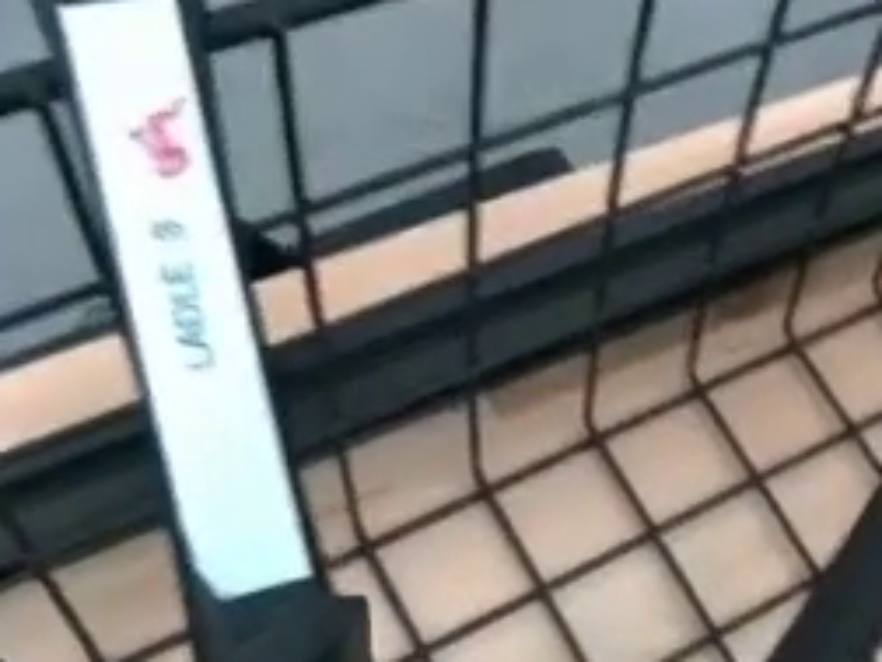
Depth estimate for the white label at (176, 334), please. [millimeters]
130
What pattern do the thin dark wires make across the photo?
Grid
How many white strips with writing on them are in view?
Just one
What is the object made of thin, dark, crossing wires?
It looks like a black wire basket or rack.
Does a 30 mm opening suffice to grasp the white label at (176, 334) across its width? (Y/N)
Y.
